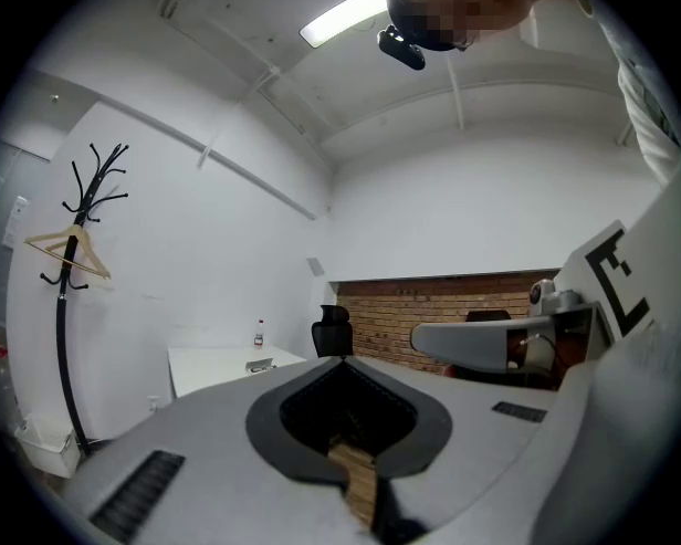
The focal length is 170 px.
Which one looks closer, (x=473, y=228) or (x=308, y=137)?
(x=473, y=228)

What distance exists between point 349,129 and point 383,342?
2.499 meters

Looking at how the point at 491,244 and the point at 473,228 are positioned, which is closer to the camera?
the point at 491,244

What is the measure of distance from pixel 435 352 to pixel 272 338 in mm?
1568

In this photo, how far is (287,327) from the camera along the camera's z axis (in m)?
1.561

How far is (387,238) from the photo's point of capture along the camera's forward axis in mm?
1591

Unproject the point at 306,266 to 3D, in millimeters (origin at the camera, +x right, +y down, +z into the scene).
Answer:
(-378, -62, 1845)

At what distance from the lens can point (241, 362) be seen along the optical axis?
2.862ft

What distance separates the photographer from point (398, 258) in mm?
1487

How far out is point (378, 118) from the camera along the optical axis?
151.5 centimetres

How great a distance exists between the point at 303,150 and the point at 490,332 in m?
2.392

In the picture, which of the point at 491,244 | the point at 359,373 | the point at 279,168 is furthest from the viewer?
the point at 279,168

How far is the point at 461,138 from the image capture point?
130.5 cm

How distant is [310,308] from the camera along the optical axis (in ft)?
6.046

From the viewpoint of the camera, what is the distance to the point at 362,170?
2.009 meters

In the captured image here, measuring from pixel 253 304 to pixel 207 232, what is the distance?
67.2 centimetres

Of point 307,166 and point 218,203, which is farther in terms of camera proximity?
point 307,166

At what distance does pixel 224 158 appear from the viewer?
1047mm

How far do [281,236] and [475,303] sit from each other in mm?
1874

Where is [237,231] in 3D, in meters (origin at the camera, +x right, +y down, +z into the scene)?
(-0.837, -0.331, 1.209)

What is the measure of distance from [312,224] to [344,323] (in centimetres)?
119.9

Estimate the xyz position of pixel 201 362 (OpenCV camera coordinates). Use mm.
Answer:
(-783, 507, 715)

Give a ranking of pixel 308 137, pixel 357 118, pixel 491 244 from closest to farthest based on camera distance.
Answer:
1. pixel 491 244
2. pixel 357 118
3. pixel 308 137
